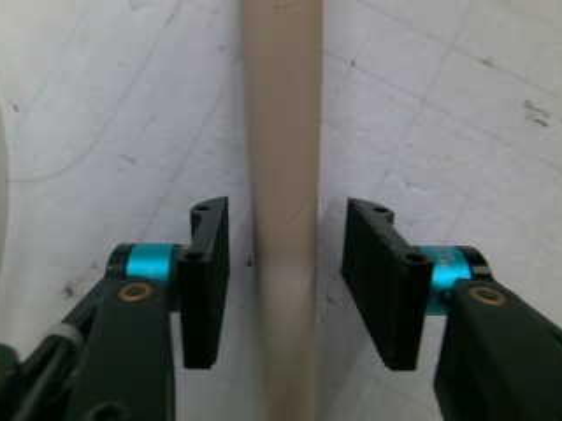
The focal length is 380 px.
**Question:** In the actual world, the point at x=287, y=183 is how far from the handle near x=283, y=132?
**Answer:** approximately 1.1 centimetres

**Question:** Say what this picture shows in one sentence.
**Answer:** A black gripper with open jaws is positioned around a long beige bar on a whitish, marked surface.

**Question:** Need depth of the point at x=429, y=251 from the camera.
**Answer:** approximately 7.4 centimetres

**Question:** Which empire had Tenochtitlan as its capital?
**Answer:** The Aztec Empire

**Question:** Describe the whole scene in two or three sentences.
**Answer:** Two black gripper jaws with shiny blue parts reach in from the bottom of the view, one on each side of a long, smooth beige bar. The bar runs from the top to the bottom of the picture. The surface beneath is whitish, with faint lines, scuffs and small dark marks.

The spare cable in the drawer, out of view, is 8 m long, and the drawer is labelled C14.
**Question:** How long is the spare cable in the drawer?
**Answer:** The spare cable is 8 m long.

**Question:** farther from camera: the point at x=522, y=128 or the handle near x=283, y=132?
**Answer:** the point at x=522, y=128

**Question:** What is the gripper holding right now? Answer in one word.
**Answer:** Nothing

